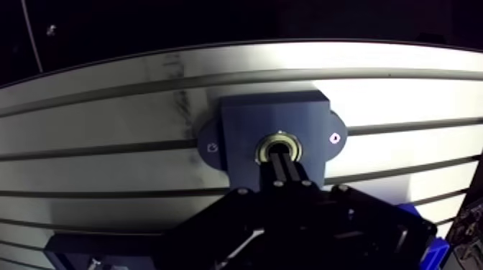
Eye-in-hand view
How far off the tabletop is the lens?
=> 19.5 centimeters
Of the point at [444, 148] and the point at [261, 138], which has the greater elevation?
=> the point at [261, 138]
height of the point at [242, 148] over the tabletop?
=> 2.6 centimeters
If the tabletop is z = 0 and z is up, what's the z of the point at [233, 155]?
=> 2.5 centimeters
